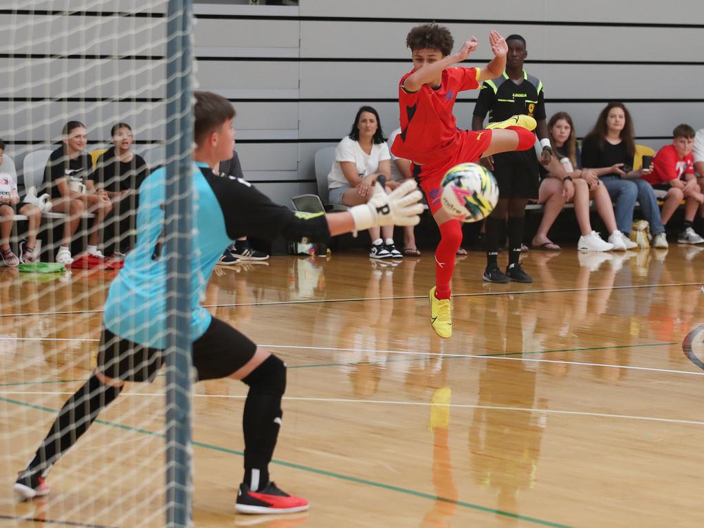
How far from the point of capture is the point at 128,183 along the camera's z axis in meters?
16.6

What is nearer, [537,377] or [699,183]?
[537,377]

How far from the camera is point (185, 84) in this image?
4.94 meters

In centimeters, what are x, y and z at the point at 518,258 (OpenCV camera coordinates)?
(134, -5, 1635)

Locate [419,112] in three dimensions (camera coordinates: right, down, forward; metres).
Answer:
(0.37, -0.83, 11.14)

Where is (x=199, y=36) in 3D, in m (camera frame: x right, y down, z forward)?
(-1.47, -2.20, 19.56)

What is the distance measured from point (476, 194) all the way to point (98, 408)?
1438 mm

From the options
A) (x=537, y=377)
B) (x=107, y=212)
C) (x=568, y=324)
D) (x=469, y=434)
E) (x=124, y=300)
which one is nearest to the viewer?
(x=124, y=300)

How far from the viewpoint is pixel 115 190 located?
16.9 meters

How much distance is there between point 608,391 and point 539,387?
1.11ft

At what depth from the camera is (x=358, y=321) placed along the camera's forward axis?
12.8 metres

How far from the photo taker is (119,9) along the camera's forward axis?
16.9m

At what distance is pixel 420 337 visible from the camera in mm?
11938

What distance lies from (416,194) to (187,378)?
1154mm

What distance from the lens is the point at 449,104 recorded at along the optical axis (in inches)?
443

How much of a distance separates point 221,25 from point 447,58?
383 inches

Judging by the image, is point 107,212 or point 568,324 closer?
point 568,324

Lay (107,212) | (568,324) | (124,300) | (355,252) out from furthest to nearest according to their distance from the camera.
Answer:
(355,252), (107,212), (568,324), (124,300)

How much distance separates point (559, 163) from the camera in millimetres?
20524

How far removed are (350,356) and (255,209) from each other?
16.3 feet

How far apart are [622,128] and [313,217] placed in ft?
51.1

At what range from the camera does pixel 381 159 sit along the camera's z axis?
19.5 metres
